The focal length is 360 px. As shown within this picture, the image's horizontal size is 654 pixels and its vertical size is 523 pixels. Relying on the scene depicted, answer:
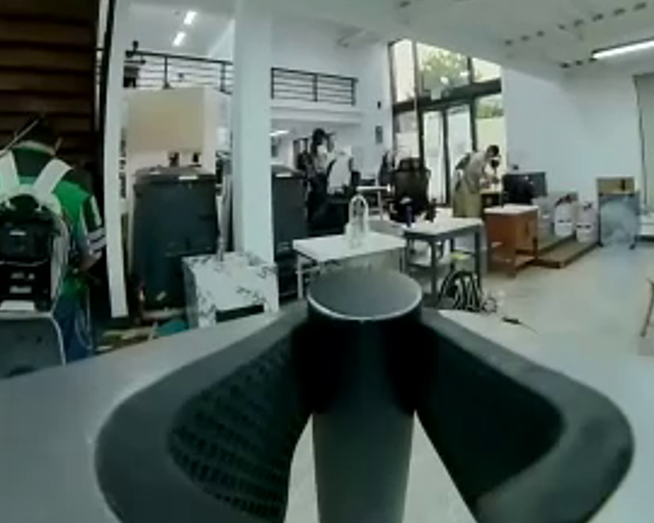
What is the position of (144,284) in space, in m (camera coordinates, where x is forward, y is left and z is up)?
(2.445, 1.228, -0.203)

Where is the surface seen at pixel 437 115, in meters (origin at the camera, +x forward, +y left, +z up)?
(5.054, -1.684, 2.159)

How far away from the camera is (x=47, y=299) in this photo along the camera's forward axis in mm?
1203

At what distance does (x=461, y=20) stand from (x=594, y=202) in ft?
12.081

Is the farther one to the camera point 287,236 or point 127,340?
point 287,236

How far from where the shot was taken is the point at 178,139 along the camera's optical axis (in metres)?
3.457

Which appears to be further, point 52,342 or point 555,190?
point 555,190

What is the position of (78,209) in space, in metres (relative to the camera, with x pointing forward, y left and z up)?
(1.290, 0.960, 0.145)

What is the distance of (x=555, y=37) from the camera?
3.267 metres

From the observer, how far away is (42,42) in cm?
216.7

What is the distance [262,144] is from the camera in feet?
7.841

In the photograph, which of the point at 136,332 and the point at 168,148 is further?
the point at 168,148

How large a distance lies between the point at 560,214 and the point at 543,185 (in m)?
0.592

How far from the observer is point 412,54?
4875 millimetres

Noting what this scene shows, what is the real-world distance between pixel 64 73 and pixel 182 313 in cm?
232.4

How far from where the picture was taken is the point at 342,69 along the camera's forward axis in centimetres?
490.1

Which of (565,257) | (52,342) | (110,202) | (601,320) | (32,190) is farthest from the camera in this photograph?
(565,257)

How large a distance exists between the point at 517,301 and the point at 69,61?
4587 millimetres

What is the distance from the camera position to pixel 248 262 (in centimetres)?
220.3

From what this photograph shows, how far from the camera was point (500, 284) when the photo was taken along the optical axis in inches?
151.97

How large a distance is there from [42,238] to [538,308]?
354.6 centimetres

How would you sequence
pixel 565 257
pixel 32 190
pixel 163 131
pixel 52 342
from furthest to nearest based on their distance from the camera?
pixel 565 257 → pixel 163 131 → pixel 52 342 → pixel 32 190

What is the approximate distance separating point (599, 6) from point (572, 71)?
230.0 centimetres
